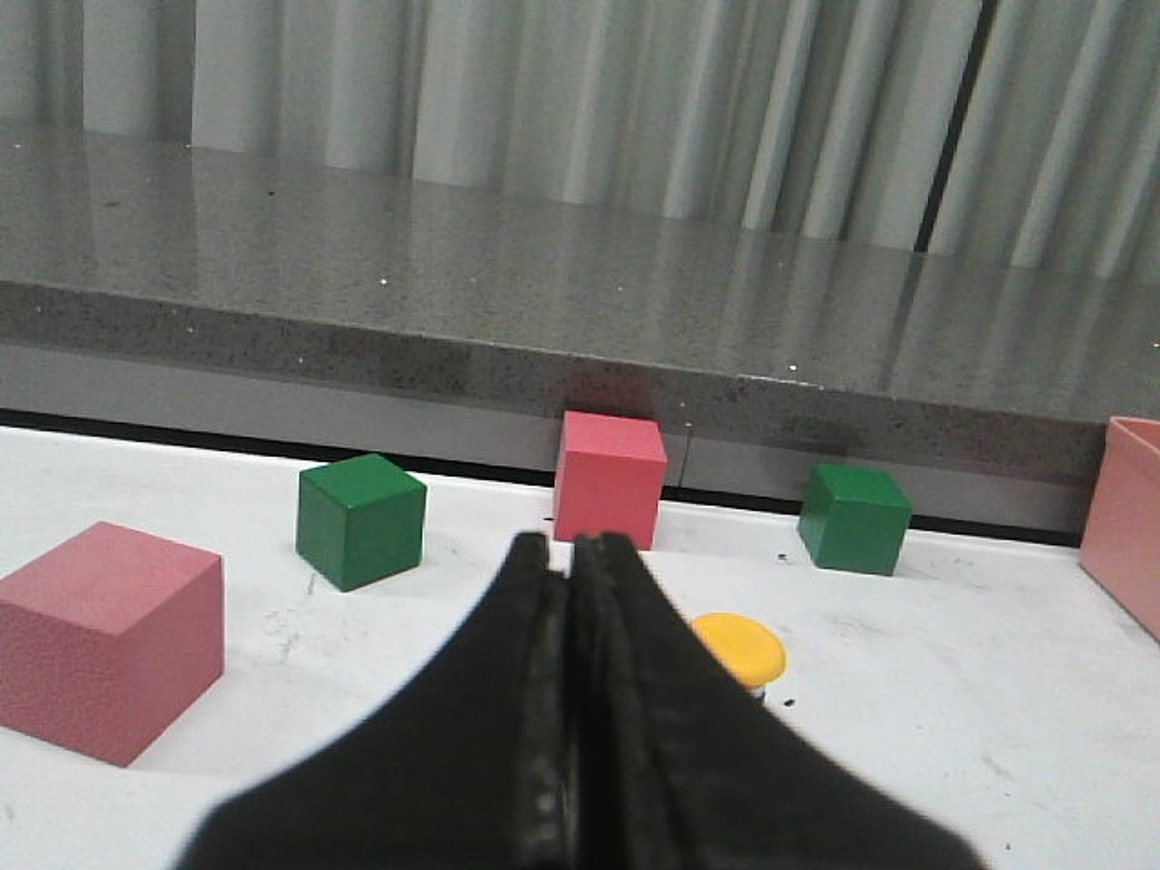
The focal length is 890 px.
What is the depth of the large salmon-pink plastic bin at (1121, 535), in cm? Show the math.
Real size ≈ 11.4 cm
Edges: (1120, 417), (1120, 602)
Apparent size = 602 − 417 = 185 px
Distance = focal length × real size / apparent size = 890 × 11.4 / 185 = 54.8 cm
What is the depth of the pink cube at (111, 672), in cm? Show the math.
Real size ≈ 9.3 cm
Edges: (111, 524), (111, 762)
Apparent size = 762 − 524 = 238 px
Distance = focal length × real size / apparent size = 890 × 9.3 / 238 = 34.8 cm
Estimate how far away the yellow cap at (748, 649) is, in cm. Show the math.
Real size ≈ 3.4 cm
Edges: (711, 612), (775, 676)
Apparent size = √((775 − 711)² + (676 − 612)²) = 91 px
Distance = focal length × real size / apparent size = 890 × 3.4 / 91 = 33.3 cm
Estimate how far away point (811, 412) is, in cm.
57.8
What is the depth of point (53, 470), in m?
0.53
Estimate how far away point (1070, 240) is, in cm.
118.3
